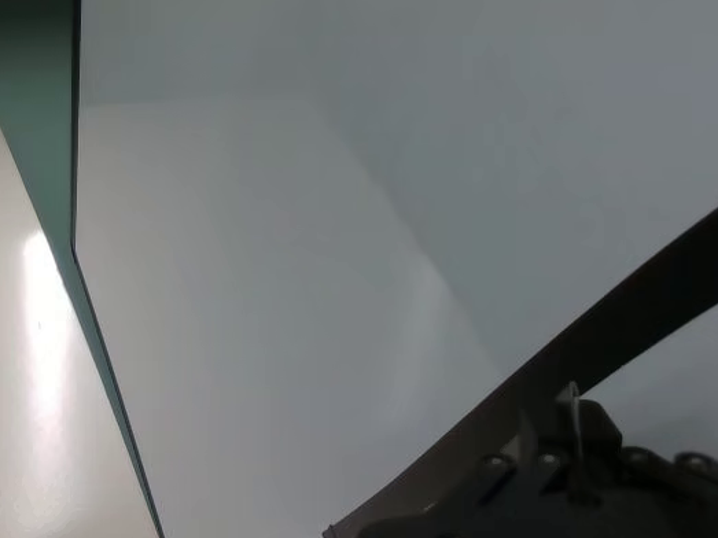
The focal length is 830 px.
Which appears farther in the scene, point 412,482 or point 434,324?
point 412,482

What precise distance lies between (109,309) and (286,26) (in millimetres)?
578

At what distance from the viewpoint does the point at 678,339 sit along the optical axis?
18.1 centimetres

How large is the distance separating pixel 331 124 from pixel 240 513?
32.9 centimetres

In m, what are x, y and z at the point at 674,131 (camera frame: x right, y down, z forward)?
(0.063, -0.027, 0.168)

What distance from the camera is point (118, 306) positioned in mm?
783

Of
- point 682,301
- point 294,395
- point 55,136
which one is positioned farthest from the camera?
point 55,136

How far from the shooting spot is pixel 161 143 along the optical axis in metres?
0.521

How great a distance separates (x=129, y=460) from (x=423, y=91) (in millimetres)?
1217

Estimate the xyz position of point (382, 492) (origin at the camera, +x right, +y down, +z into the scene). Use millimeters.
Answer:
(10, 93, 343)

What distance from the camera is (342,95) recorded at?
0.293 m

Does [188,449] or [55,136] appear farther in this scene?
[55,136]

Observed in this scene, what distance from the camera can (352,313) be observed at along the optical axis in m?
0.327

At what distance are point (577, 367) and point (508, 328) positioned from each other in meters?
0.028

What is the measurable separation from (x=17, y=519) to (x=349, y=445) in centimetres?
105.8

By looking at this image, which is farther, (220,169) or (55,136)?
(55,136)

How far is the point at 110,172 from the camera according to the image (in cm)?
68.0

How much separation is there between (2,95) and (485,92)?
78.72 inches

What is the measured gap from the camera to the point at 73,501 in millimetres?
1278

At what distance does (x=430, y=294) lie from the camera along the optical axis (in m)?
0.271

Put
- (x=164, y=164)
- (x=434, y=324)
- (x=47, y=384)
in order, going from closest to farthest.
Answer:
(x=434, y=324) < (x=164, y=164) < (x=47, y=384)

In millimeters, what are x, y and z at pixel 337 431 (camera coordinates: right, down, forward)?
(-10, 73, 371)

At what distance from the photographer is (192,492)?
663 millimetres
